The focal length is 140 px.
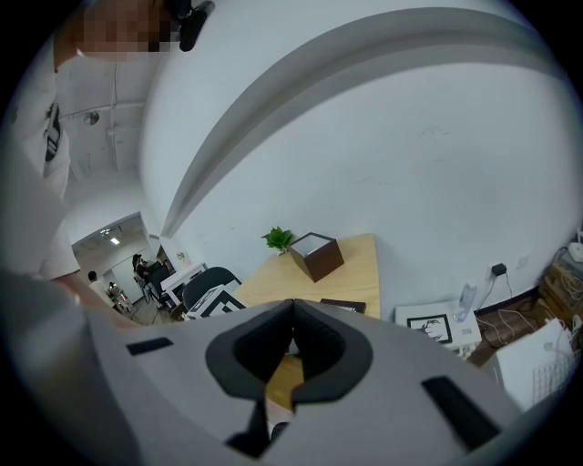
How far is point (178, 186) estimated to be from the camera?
0.92 m

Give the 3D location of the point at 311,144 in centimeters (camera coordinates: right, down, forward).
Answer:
(8.4, -38.4, 53.8)

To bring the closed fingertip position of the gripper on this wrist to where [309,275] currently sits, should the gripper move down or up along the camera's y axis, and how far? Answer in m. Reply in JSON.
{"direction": "down", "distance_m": 0.096}

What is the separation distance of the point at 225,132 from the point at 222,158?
21.9 cm

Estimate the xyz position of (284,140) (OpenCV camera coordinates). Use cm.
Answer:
(-3.9, -43.5, 58.3)

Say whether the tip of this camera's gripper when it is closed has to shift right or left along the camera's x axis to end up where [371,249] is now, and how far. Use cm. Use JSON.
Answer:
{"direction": "right", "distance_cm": 29.2}

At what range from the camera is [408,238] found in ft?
1.63

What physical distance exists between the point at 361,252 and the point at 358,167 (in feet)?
1.11

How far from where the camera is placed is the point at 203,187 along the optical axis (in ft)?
3.37

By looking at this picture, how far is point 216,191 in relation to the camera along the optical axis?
96.7 cm

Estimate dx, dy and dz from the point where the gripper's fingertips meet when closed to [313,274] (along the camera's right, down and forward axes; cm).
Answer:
(7.5, 8.5, 32.4)

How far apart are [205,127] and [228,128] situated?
124 mm

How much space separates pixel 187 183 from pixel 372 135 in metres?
1.32

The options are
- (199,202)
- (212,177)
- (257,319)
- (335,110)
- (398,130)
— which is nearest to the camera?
(257,319)

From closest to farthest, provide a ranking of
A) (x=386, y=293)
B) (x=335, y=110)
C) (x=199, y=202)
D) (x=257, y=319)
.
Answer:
(x=257, y=319) < (x=335, y=110) < (x=386, y=293) < (x=199, y=202)

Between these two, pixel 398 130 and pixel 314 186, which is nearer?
pixel 398 130

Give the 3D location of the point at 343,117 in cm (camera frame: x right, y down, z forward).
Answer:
(20.3, -45.4, 43.5)

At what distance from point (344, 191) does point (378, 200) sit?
14.7cm

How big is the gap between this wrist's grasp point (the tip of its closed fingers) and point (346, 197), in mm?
557

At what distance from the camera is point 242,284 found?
0.67 m

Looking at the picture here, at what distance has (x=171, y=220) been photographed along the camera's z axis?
5.638ft

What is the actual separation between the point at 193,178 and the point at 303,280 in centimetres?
116.7

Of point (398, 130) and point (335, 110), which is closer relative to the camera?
point (398, 130)

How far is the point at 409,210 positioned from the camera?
1.503ft

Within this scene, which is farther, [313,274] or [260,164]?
[260,164]

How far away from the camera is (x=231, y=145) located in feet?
2.39

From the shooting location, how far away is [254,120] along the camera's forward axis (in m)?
0.60
